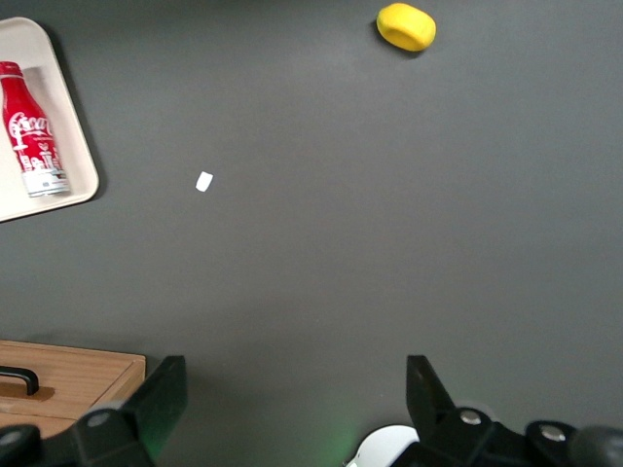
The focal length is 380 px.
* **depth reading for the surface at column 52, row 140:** 55.0 cm
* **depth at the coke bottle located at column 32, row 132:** 52.9 cm
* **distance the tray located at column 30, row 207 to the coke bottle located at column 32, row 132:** 12.5 cm
